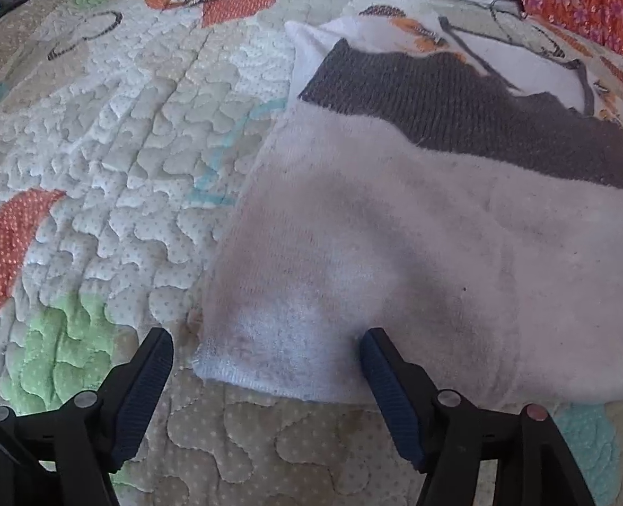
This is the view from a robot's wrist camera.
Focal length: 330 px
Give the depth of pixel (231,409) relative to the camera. 112 mm
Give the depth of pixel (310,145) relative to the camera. 146 mm
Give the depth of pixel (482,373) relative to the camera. 106 mm
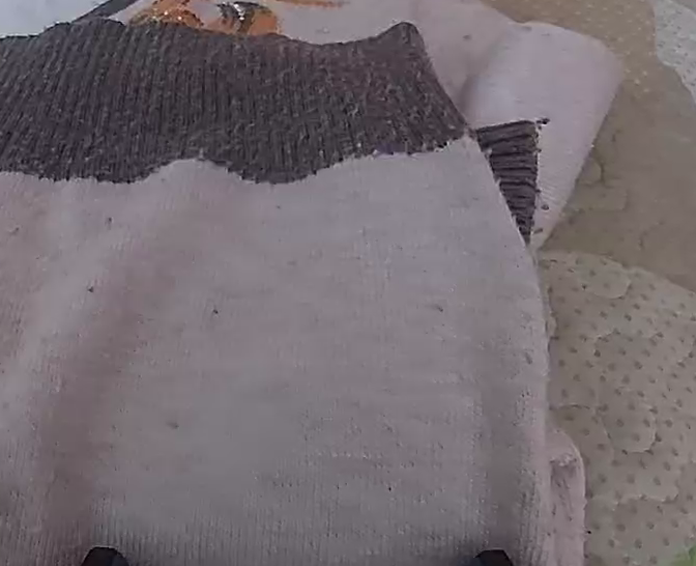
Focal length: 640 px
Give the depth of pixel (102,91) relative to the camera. 160 mm
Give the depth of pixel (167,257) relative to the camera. 125 mm
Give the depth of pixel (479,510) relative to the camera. 103 mm
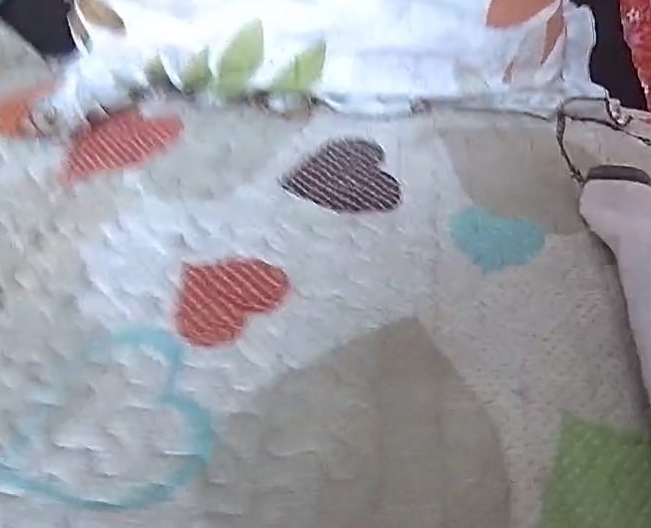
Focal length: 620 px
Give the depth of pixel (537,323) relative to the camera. 263 mm
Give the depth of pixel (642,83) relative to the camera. 505 mm
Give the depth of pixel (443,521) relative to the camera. 188 mm
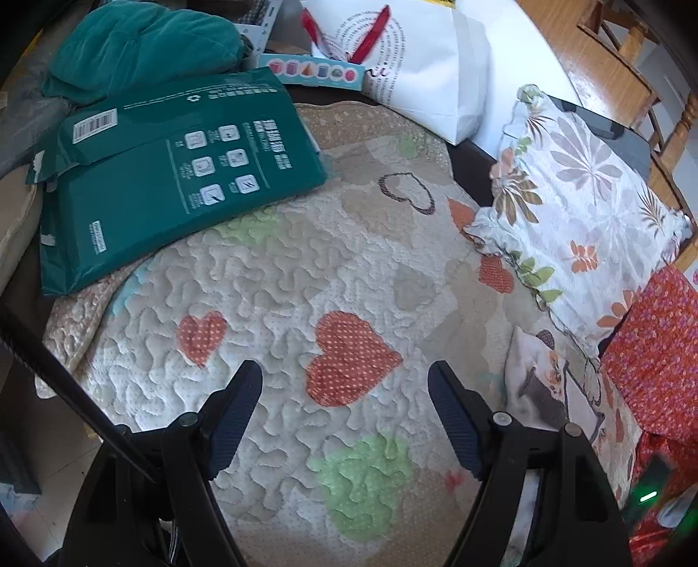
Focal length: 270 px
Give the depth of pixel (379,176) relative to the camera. 406 mm
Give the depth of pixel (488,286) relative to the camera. 369 mm
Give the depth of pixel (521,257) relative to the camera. 401 mm
